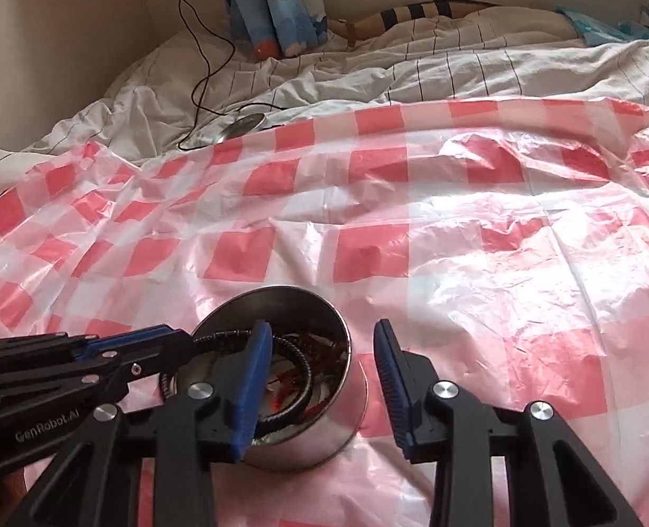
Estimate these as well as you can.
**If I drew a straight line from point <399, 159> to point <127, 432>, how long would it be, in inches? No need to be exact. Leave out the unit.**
12

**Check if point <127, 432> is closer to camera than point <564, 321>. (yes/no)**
yes

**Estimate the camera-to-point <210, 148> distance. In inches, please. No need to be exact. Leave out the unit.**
19

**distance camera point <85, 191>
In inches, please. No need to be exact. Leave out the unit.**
16

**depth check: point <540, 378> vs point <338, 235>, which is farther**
point <338, 235>

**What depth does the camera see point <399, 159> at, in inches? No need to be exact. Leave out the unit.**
12

